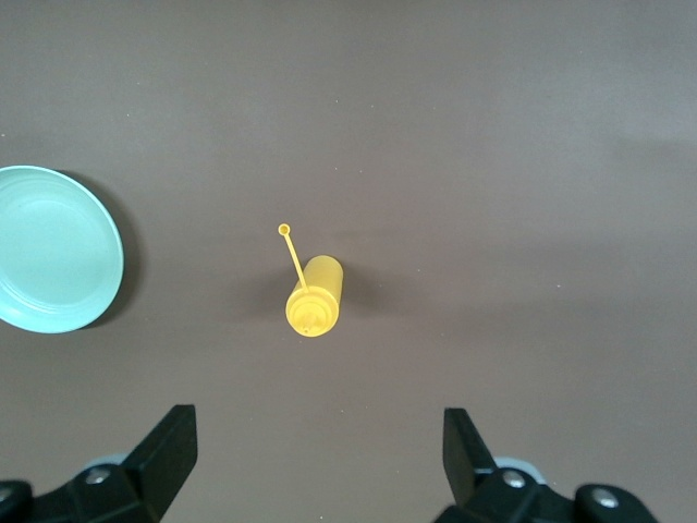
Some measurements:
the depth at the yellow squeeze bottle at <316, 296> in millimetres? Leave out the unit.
365
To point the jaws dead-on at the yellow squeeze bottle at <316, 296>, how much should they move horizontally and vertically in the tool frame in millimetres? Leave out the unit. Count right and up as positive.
-17, +7
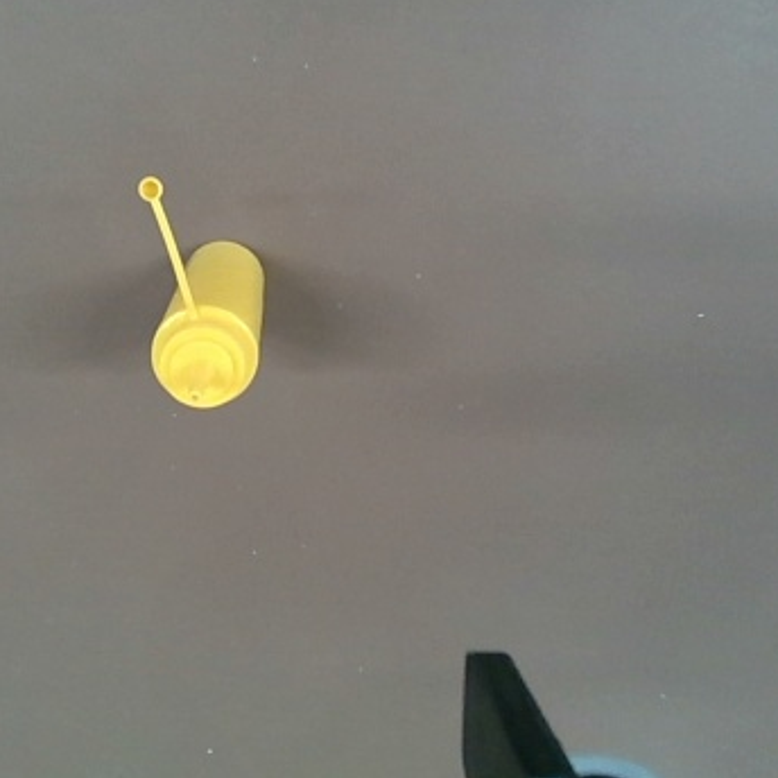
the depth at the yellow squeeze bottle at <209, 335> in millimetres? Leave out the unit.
373
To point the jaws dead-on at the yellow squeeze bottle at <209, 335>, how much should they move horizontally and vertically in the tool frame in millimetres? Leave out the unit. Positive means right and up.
-14, +42
